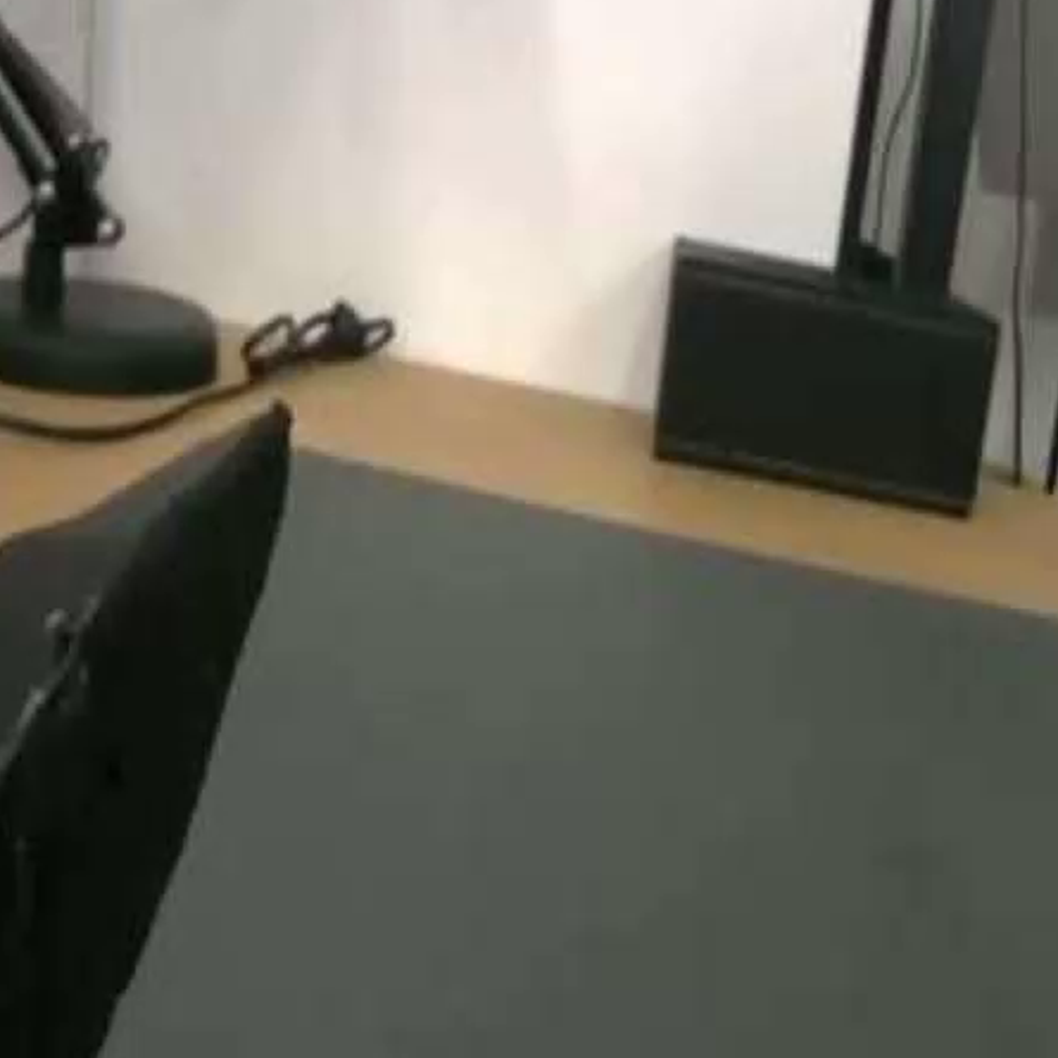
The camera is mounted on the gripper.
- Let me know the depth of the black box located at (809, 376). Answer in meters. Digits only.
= 0.695
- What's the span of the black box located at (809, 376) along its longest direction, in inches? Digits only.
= 7.7
